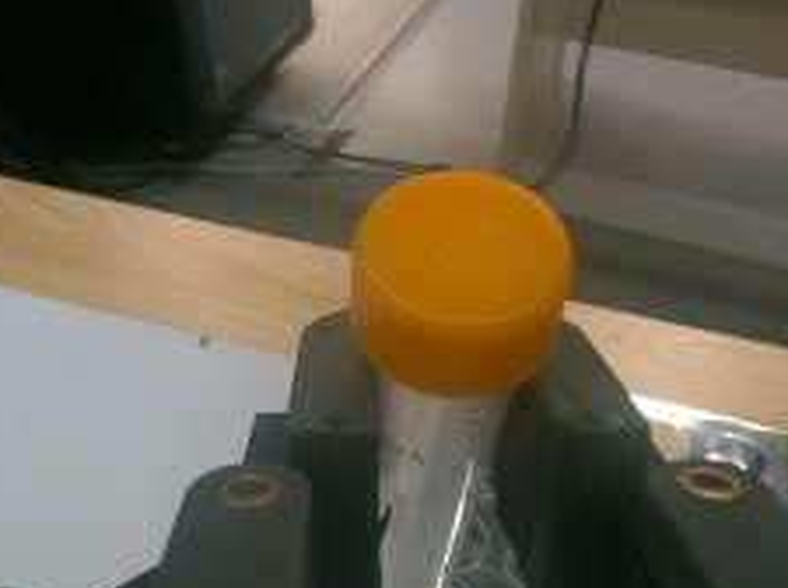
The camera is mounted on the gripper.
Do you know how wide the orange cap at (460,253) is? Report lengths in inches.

0.9 inches

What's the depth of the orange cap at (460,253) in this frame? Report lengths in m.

0.078 metres

